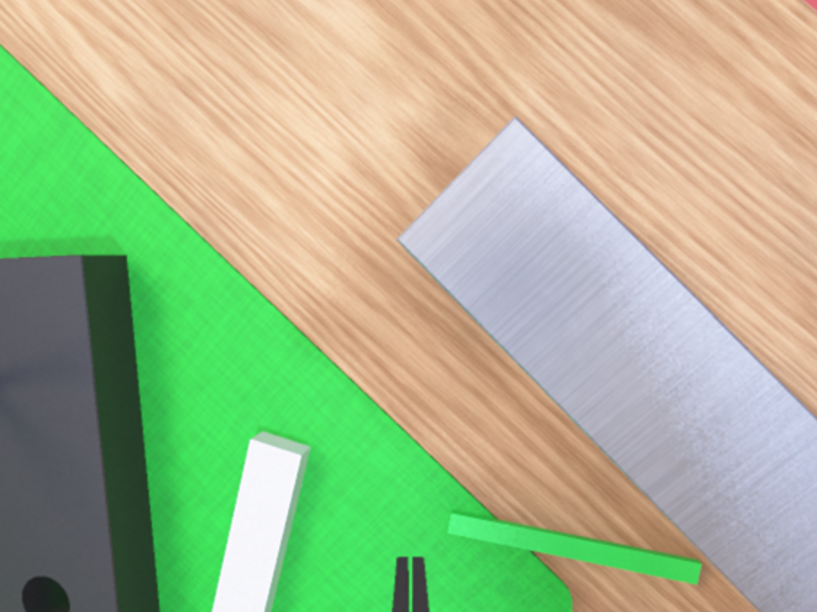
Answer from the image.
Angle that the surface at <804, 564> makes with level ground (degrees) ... 0
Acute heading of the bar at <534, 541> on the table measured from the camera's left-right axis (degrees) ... 7
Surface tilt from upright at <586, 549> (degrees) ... 89
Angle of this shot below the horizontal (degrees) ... 79
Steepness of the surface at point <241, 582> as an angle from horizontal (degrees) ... 0
